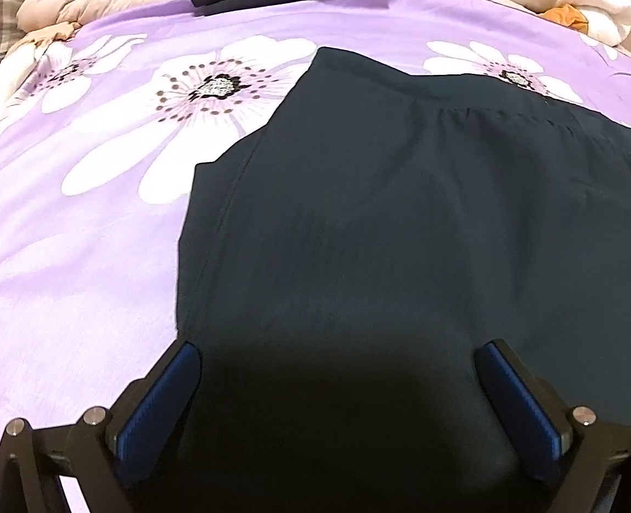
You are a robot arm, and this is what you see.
Operator: Estimate the true distance between the dark garment @ (451, 220) and the surface at (211, 339).
Robot: about 10.8 cm
Operator: Please identify which of the surface at (500, 328) and the dark garment @ (451, 220) is nearest the camera.
Robot: the surface at (500, 328)
Operator: Please report the distance between the lens and the surface at (360, 332).
Robot: about 10.9 cm
Operator: Compare the depth of the surface at (340, 240) and the surface at (211, 339). Which is farther?
Robot: the surface at (340, 240)
